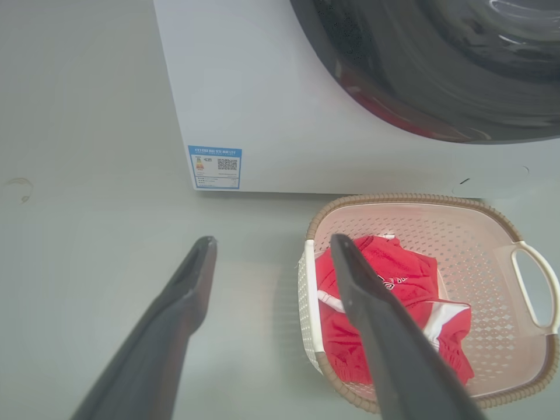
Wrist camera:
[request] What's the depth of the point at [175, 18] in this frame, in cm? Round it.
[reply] The camera is 22 centimeters from the point at [175, 18].
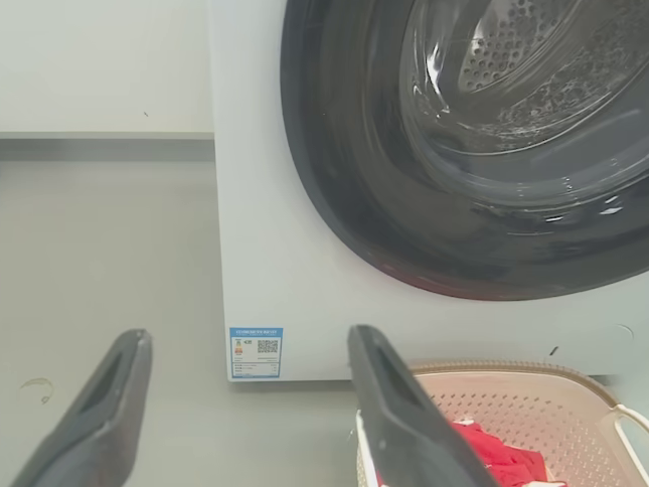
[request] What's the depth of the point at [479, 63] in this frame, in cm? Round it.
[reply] The camera is 46 centimeters from the point at [479, 63].
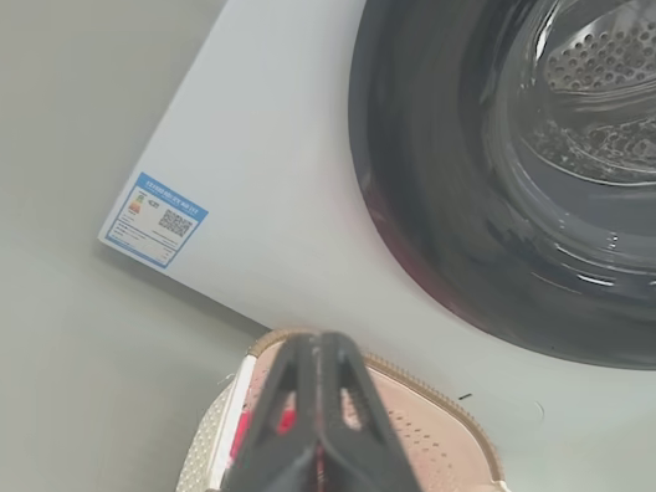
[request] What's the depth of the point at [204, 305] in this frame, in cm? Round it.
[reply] The camera is 69 centimeters from the point at [204, 305].
